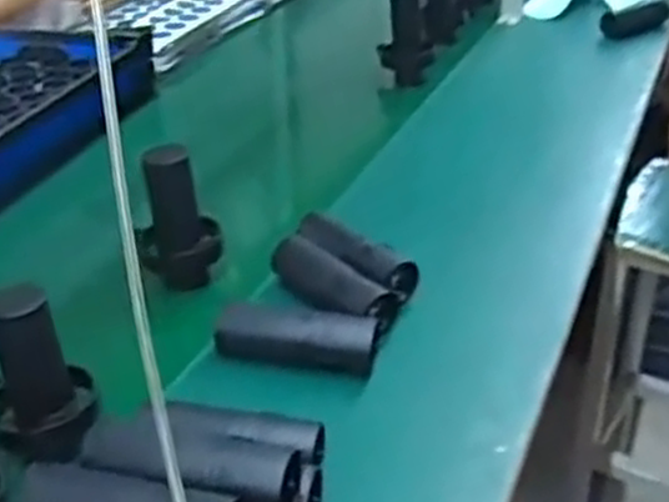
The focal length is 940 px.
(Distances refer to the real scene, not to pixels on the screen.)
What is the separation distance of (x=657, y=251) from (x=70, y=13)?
1.408 m

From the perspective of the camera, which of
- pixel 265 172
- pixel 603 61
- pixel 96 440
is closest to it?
pixel 96 440

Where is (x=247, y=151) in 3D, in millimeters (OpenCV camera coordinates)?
(-217, -248, 2348)

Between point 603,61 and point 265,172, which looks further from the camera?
point 265,172

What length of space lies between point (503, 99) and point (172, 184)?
96.3 cm

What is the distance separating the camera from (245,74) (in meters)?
2.307

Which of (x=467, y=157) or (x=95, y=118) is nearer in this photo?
(x=95, y=118)

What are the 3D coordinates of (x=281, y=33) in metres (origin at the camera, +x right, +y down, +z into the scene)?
(-0.133, -0.546, 2.367)

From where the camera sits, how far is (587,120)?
5.765 feet

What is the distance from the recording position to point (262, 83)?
2347 millimetres

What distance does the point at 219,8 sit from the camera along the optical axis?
81.73 inches

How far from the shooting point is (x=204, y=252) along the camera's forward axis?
1128 mm

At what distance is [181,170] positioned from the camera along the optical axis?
3.476 ft

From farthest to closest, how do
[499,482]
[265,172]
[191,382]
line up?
1. [265,172]
2. [191,382]
3. [499,482]

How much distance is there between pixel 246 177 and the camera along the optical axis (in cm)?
234.6

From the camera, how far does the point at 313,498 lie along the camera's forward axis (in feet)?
2.477

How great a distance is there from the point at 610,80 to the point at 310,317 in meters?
1.154

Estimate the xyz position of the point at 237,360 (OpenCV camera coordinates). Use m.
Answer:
(-0.099, 0.112, 0.952)

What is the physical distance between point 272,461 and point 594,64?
4.798ft

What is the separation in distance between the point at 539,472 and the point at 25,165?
0.929 metres

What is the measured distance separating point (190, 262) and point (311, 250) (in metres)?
0.151

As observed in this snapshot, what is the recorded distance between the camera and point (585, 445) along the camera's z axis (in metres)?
1.583

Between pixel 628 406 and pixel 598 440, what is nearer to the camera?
pixel 598 440
